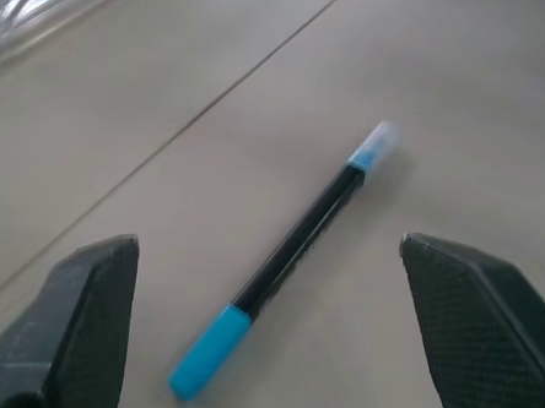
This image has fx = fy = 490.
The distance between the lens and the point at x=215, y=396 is 15cm.
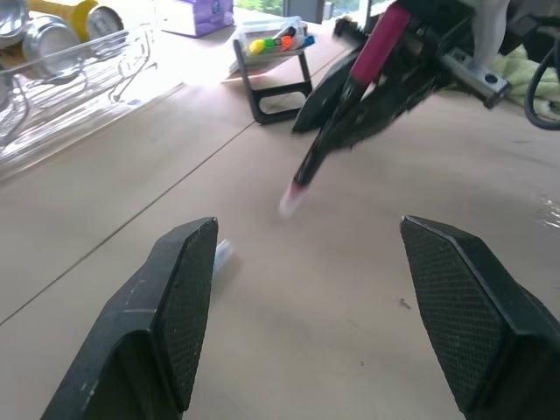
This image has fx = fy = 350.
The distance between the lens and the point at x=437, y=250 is 8cm.
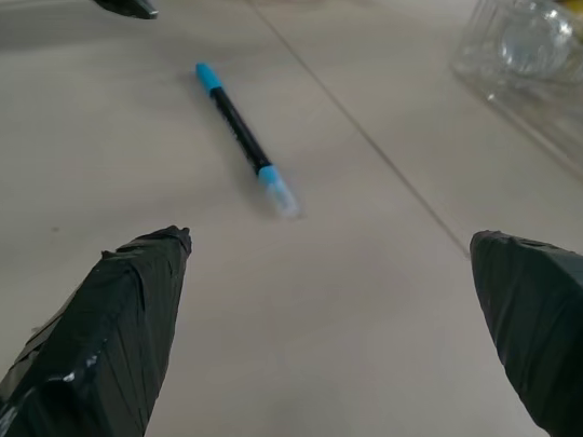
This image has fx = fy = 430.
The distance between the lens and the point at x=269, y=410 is 14cm.
